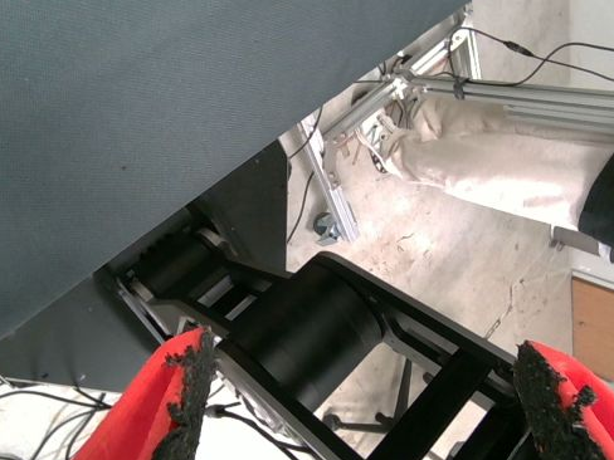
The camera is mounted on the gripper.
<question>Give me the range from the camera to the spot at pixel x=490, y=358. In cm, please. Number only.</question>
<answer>42.1</answer>
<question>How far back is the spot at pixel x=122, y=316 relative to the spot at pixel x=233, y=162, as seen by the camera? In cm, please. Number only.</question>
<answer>61.1</answer>
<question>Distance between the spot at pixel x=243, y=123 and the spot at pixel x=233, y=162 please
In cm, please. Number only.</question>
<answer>1.8</answer>
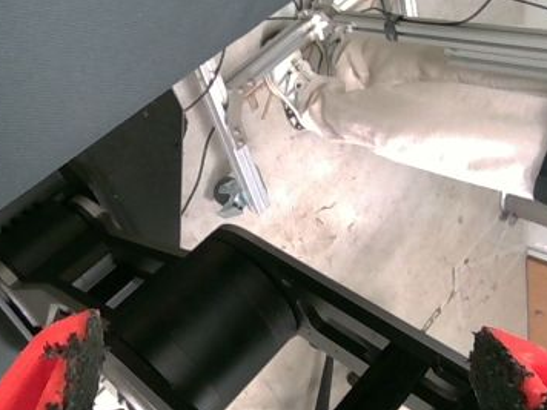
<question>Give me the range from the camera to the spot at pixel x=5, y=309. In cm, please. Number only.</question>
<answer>79.7</answer>
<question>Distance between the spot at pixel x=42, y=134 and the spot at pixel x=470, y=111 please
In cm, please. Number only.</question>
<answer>105.4</answer>
